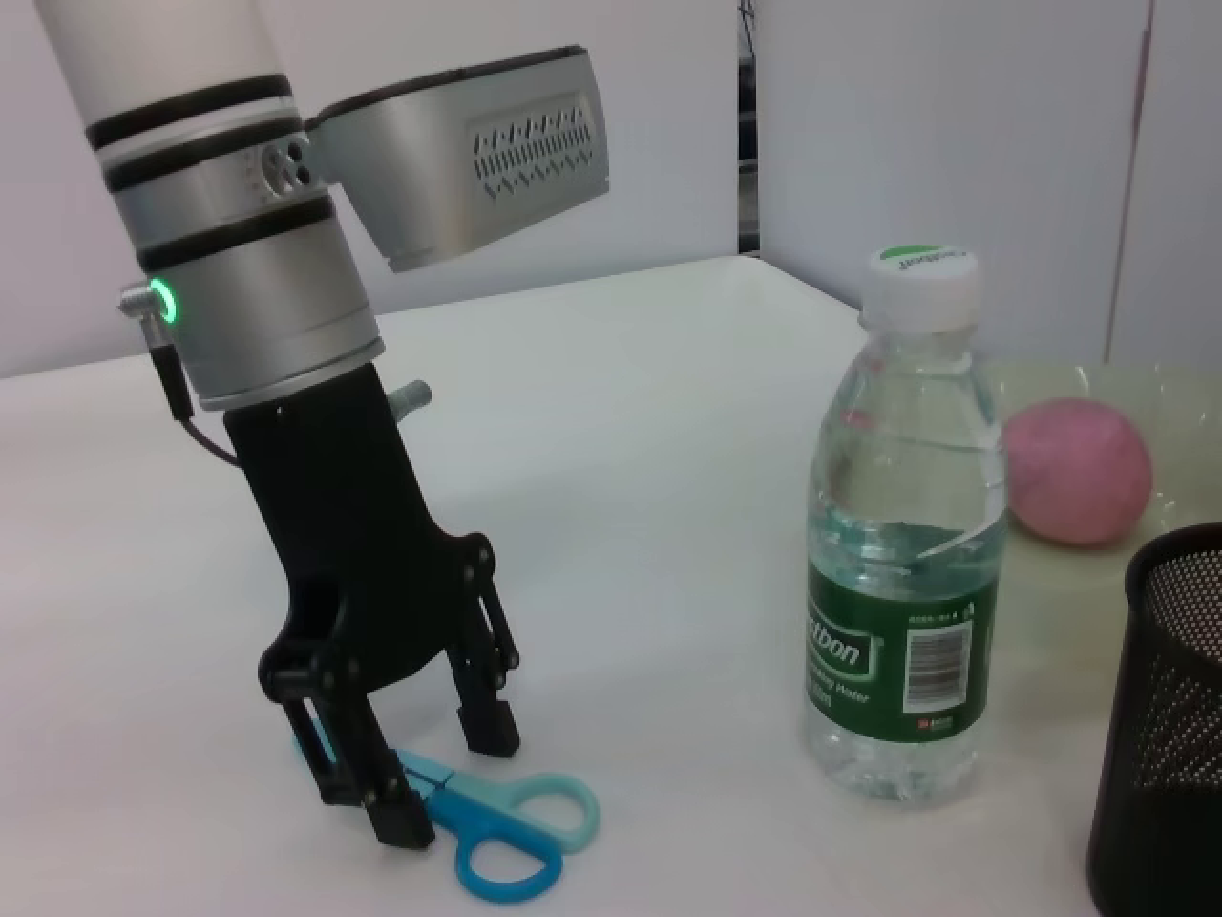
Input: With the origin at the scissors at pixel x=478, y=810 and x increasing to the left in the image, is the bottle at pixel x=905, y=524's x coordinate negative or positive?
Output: Negative.
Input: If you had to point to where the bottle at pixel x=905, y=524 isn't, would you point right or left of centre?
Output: Left.
